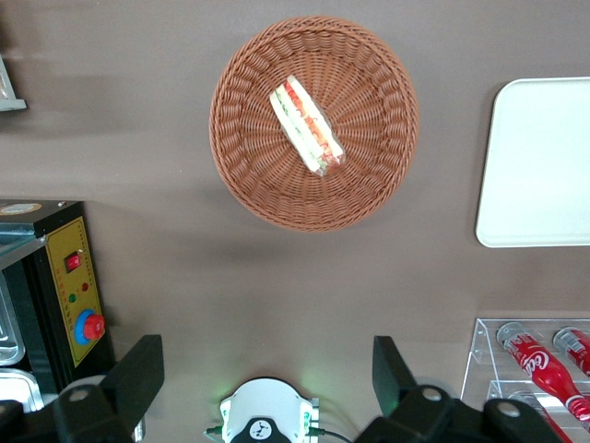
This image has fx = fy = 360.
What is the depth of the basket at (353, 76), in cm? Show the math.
Real size ≈ 28.9 cm
Edges: (209, 124), (418, 124)
Size in pixels = 418 - 209 = 209 px
Distance from the camera = focal length · real size / size in pixels = 360 · 28.9 / 209 = 49.8 cm
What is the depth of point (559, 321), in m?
0.662
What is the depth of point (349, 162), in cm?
55.6
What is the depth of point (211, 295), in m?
0.656
